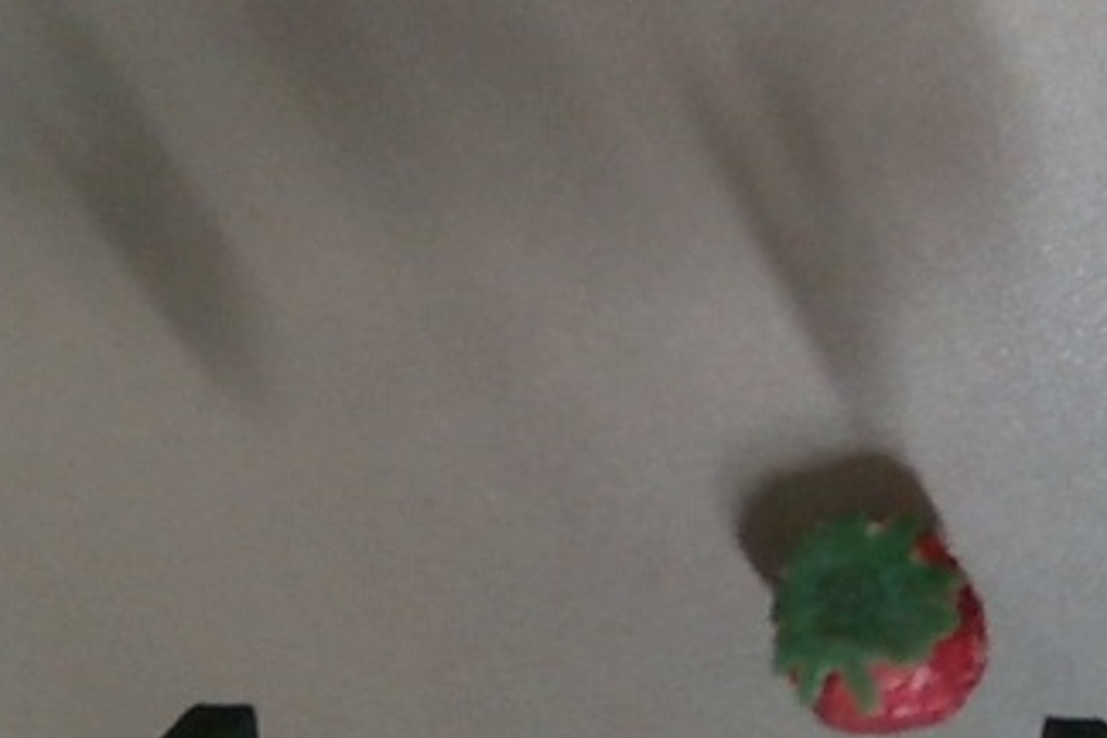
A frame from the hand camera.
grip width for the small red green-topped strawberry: 3.1cm
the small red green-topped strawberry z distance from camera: 19.4cm
